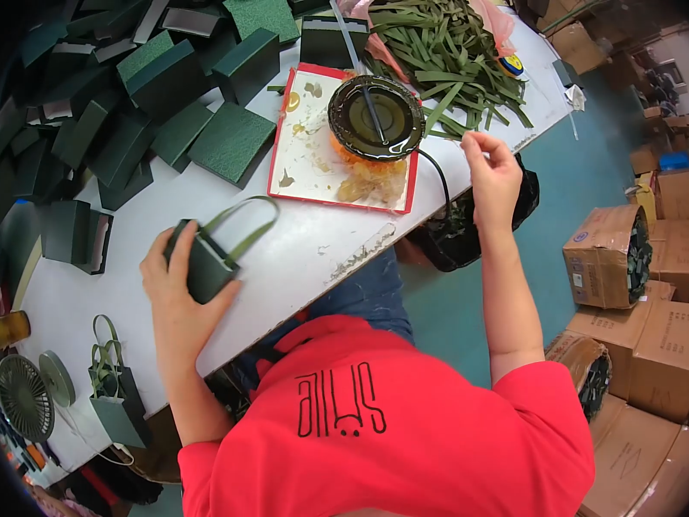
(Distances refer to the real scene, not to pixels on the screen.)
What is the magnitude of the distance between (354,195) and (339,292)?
21.6cm

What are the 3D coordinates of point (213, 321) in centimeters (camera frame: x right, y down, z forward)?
(-15.1, 7.2, 27.1)

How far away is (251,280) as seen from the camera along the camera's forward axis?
0.34m

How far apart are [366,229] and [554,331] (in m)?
1.72

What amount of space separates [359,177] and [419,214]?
4.63 inches

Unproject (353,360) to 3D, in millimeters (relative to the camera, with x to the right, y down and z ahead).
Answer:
(9, 114, 281)

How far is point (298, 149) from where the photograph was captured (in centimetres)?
33.3

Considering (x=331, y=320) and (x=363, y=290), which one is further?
(x=363, y=290)

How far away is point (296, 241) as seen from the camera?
1.128 ft

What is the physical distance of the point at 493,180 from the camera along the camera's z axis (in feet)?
0.85

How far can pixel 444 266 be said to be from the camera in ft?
2.34

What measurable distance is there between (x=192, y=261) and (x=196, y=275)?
1.6 cm

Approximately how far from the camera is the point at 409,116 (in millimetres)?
283

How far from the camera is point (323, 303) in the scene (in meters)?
0.52

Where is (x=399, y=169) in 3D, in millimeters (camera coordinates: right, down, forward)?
(71, -117, 329)

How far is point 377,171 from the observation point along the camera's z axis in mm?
307

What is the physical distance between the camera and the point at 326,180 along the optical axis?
0.34m

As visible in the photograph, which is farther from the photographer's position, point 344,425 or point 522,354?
point 522,354

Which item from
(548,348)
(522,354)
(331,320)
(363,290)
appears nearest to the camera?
(522,354)

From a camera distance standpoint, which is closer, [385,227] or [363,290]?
[385,227]

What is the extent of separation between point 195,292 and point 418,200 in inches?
12.71

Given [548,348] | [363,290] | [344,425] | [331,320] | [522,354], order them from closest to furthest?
[344,425], [522,354], [331,320], [363,290], [548,348]

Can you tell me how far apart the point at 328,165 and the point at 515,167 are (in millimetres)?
242
